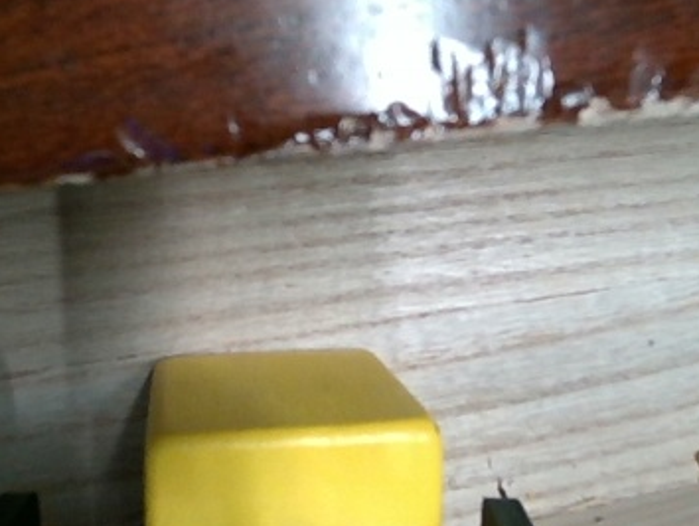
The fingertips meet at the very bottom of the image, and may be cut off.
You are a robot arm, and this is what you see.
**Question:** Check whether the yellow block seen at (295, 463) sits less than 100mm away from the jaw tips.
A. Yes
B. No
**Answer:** A. Yes

